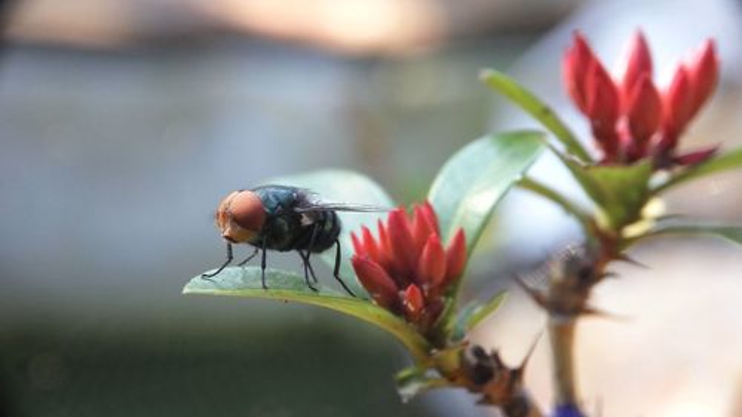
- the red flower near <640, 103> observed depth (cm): 10.2
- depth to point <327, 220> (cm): 10.2
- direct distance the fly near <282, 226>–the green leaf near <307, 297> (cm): 1.1
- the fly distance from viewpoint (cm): 10.0
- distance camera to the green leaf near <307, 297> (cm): 9.0
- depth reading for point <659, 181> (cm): 10.6
